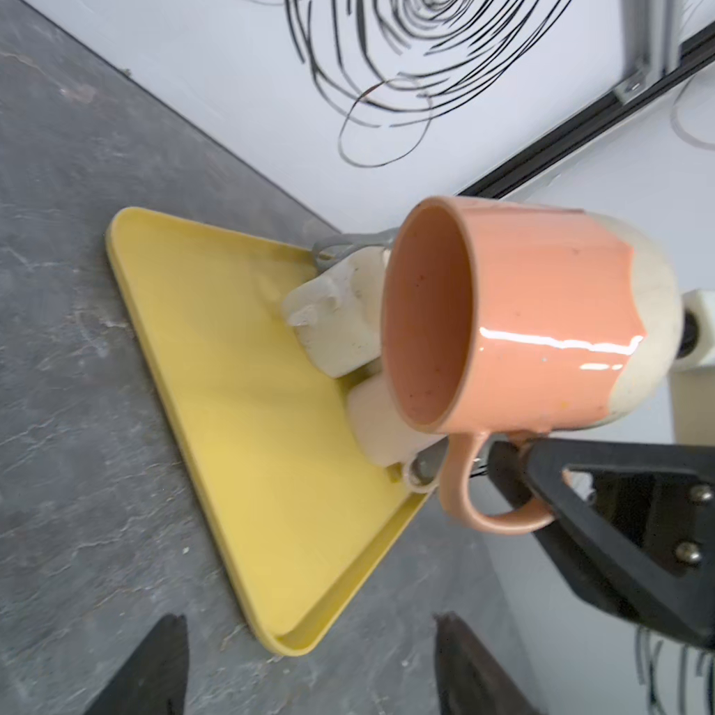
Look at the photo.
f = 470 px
To center the mug located at (532, 314) on the tool axis, the gripper moves 75 millimeters right and 32 millimeters up.
The separation between the fingertips and the yellow tray located at (309, 514) measures 239 millimeters.
The approach depth from the fingertips to the mug located at (532, 314) is about 84 millimeters.
